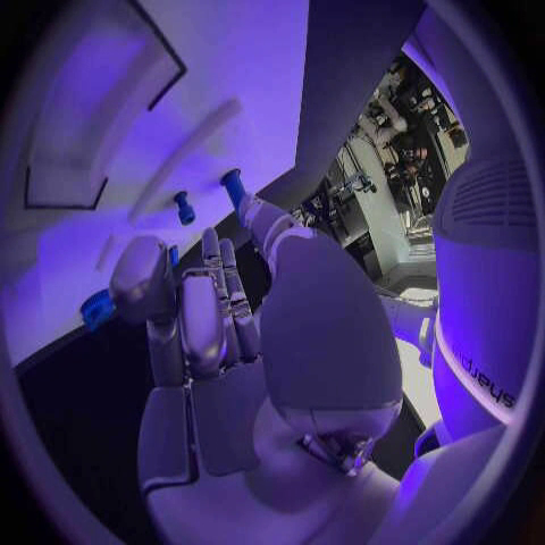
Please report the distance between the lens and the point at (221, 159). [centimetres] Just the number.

10.7

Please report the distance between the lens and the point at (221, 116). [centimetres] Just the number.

7.3

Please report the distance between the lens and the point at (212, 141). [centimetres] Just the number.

8.4

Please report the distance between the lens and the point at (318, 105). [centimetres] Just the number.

10.9

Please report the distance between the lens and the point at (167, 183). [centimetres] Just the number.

8.6

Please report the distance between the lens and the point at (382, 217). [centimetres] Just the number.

236.5

